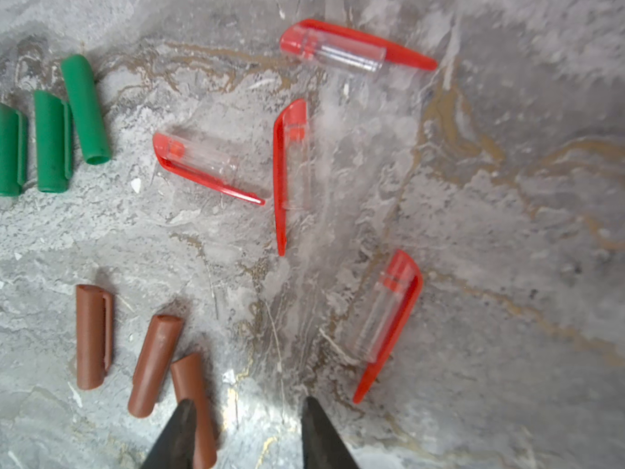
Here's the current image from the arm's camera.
Question: How far into the scene is pixel 410,377, counting from the camera? In inches, please.
Answer: Depth: 4.5 in.

Question: Is the gap between the camera and pixel 545,340 smaller than 6.6 in? Reply YES or NO.
Answer: YES

Question: Depth to pixel 321,355, please. In inches, please.
Answer: The depth is 4.6 in.

Question: Measure pixel 410,377 to pixel 432,441, straight line. In inches, please.
Answer: They're about 0.8 in apart.

Question: Could you estimate how far pixel 432,441 is from the camera? In inches, please.
Answer: Depth: 4.5 in.

